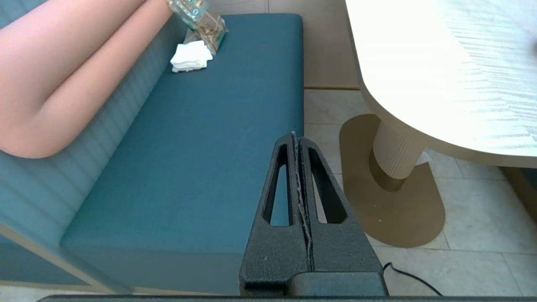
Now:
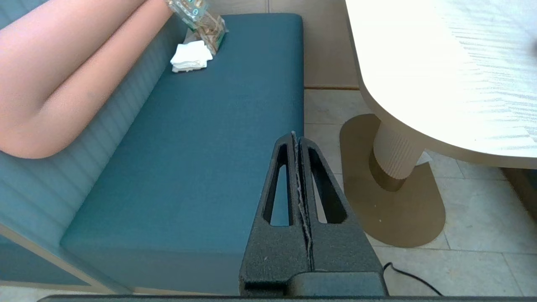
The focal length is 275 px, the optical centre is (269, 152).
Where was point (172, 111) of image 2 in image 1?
[172, 111]
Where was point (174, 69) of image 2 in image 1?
[174, 69]
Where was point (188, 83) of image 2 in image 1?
[188, 83]
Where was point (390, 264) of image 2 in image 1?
[390, 264]
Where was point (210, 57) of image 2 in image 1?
[210, 57]
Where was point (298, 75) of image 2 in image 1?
[298, 75]
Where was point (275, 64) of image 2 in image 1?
[275, 64]
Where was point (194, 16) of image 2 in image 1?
[194, 16]
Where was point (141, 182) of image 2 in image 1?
[141, 182]
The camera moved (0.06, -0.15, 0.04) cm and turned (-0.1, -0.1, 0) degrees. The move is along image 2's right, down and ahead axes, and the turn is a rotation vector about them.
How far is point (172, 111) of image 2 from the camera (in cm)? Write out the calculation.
Same point in image 1: (172, 111)
Lens distortion: small
With the camera's turn undone = (172, 111) rotated by (0.1, 0.1, 0) degrees = (173, 111)
Parallax in x = 173 - 172 = 1 px, too small to triangulate
Depth: about 85.0 cm
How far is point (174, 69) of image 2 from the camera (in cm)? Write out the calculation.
Same point in image 1: (174, 69)
Lens distortion: small
With the camera's turn undone = (174, 69) rotated by (0.1, 0.1, 0) degrees = (174, 69)
Parallax in x = 174 - 174 = 0 px, too small to triangulate
Depth: about 99.0 cm
